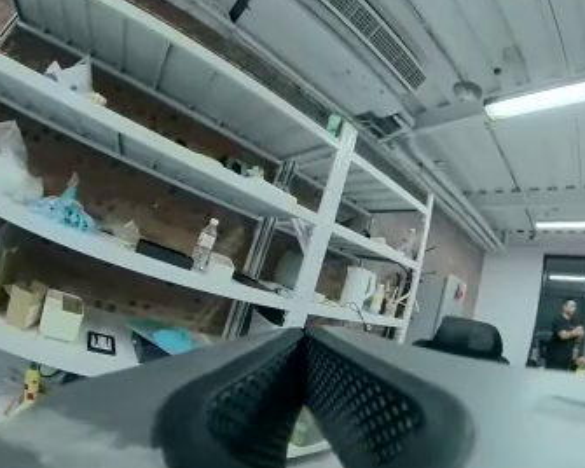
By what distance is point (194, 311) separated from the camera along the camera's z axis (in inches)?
59.54

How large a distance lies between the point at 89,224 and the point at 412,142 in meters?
2.210

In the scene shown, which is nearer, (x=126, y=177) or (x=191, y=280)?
(x=191, y=280)

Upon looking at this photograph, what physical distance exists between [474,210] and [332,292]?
2074 mm

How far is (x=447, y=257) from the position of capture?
3191 mm

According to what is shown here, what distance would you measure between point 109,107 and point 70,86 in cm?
49.3

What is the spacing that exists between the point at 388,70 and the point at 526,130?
1.429 metres

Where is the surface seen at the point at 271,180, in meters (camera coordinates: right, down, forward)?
(-0.138, -0.349, 1.701)

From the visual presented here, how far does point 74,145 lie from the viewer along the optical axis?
1072mm

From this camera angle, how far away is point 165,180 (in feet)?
4.427

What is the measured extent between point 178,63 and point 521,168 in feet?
10.389

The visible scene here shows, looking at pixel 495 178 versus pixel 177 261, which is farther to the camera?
pixel 495 178

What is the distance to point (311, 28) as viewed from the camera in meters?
1.236

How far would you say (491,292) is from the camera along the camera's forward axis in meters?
3.780

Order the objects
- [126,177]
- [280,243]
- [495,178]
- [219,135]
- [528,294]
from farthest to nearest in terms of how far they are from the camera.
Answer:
[528,294]
[495,178]
[280,243]
[219,135]
[126,177]

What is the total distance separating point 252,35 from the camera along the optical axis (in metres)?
1.400

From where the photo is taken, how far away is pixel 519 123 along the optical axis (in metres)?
1.658

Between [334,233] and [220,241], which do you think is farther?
[220,241]

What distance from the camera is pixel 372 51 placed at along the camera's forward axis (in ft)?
4.361

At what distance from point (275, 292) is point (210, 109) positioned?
1.020m

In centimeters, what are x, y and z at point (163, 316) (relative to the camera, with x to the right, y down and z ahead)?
(-72.6, 48.8, 141.3)

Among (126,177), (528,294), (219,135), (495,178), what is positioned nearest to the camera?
(126,177)

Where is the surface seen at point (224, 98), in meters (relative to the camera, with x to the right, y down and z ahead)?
(-0.335, -0.650, 1.144)
